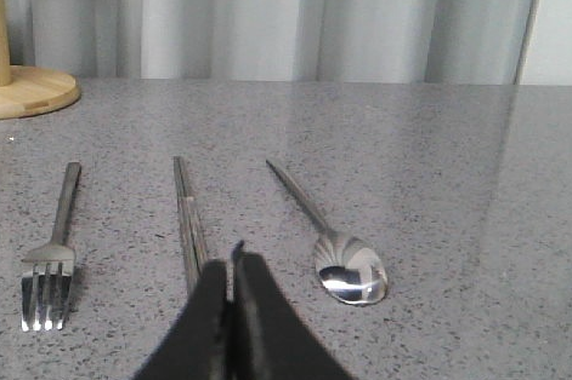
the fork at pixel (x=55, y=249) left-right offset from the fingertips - 9.0 centimeters left.
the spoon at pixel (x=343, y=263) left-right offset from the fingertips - 5.7 centimeters right.
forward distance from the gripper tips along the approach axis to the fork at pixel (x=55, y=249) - 16.7 centimeters.
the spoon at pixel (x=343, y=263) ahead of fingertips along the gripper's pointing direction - 17.0 centimeters.
